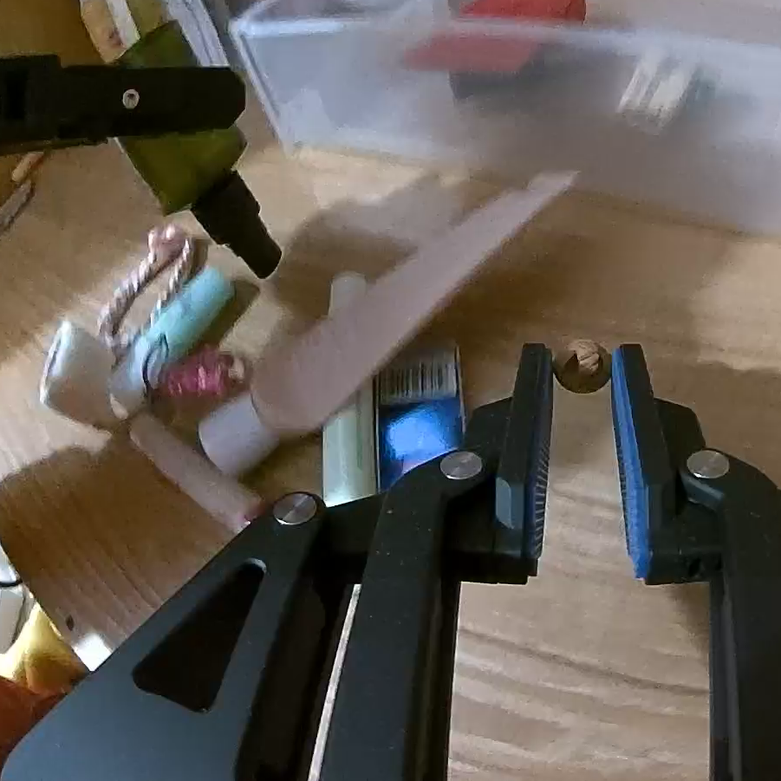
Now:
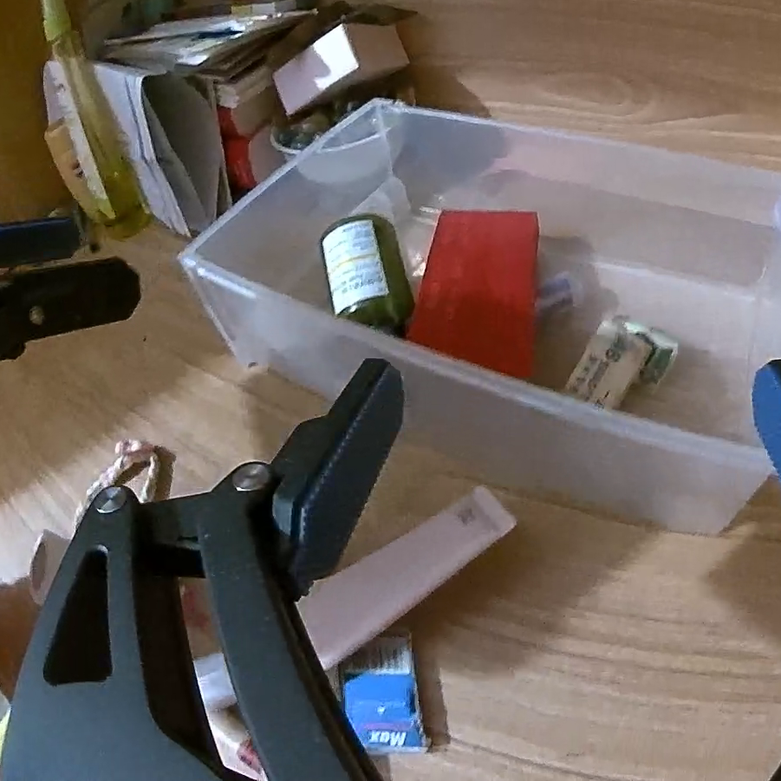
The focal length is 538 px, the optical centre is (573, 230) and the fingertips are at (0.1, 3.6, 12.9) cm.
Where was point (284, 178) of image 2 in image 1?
out of view
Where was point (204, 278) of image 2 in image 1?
[259, 40]
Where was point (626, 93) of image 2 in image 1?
out of view
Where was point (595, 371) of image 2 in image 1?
[645, 90]
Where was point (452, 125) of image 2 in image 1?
out of view
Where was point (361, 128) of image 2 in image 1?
out of view
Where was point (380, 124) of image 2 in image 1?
out of view
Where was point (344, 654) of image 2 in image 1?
[382, 360]
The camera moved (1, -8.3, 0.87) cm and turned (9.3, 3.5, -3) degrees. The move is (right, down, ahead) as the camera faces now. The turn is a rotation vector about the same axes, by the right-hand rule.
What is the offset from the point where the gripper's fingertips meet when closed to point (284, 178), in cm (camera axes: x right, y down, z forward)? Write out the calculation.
Same point in image 1: out of view, so can't triangulate
Depth ≈ 24.9 cm
Right of the camera ≈ -15.0 cm
Down from the camera ≈ -2.7 cm
From the fingertips = (right, down, depth) - fingertips = (-15.0, -2.7, 24.9) - (0.1, 3.6, 12.9) = (-15.1, -6.3, 12.0) cm
Would closing now pinch that exact spot? no
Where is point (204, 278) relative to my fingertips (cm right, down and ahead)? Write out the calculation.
Same point in image 1: (259, 40)
Lens distortion: too large to triangulate
Depth ≈ 19.5 cm
Right of the camera ≈ -16.3 cm
Down from the camera ≈ 2.1 cm
From the fingertips = (right, down, depth) - fingertips = (-16.3, 2.1, 19.5) - (0.1, 3.6, 12.9) = (-16.4, -1.5, 6.6) cm
Would closing now pinch that exact spot? no
